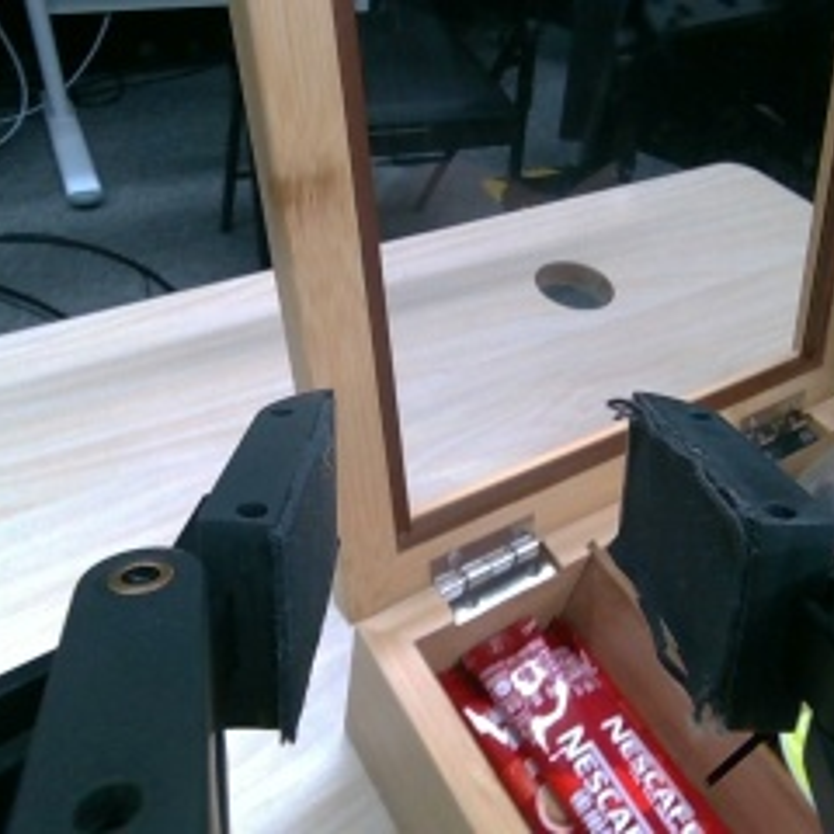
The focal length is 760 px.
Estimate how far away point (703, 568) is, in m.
0.082
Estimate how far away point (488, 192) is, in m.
0.209
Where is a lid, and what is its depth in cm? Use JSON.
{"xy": [429, 338], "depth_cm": 20.5}
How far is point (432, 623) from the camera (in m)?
0.215
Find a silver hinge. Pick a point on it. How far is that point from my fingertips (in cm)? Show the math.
Where the fingertips would meet: pixel (489, 460), depth ≈ 11.2 cm
Silver hinge: pixel (495, 564), depth ≈ 23.1 cm
Ahead = object depth - fingertip depth = 23.1 - 11.2 = 11.9 cm
Right of the fingertips ≈ 1.3 cm
Down from the fingertips ≈ 3.9 cm
Distance = √(ahead² + right² + down²) = √(11.9² + 1.3² + 3.9²) = 12.6 cm
